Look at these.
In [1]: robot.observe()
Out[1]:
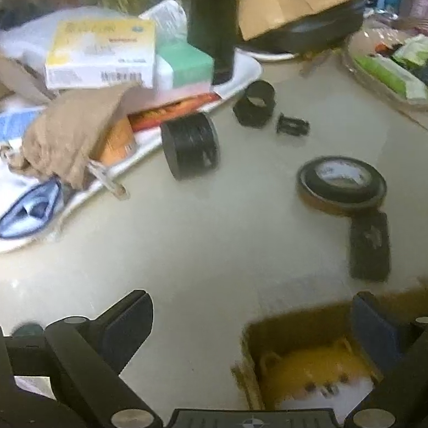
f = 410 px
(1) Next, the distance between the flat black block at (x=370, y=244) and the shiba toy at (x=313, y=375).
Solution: 14.9 cm.
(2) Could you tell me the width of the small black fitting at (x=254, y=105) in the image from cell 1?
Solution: 4.2 cm.
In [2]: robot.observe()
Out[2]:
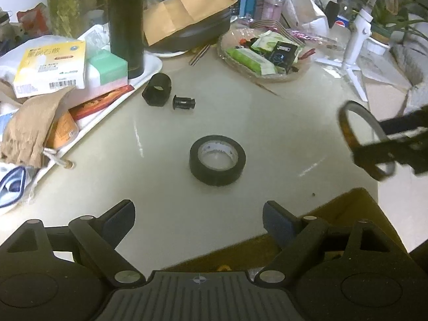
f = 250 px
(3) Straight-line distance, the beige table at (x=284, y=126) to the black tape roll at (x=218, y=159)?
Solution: 14.4 cm.
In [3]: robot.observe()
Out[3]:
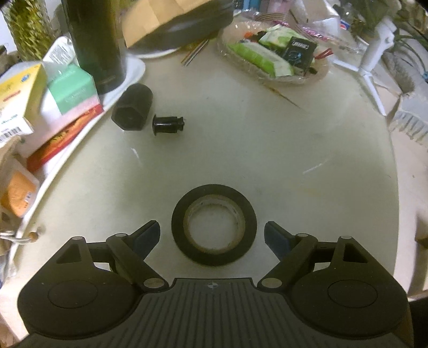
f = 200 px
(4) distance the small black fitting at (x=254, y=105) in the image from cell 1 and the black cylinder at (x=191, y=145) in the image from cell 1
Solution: 11.9 cm.
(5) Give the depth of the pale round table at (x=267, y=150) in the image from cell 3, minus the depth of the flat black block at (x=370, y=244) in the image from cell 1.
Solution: -10.7 cm.
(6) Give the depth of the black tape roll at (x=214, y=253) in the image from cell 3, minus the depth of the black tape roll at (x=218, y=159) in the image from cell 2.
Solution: -17.9 cm.
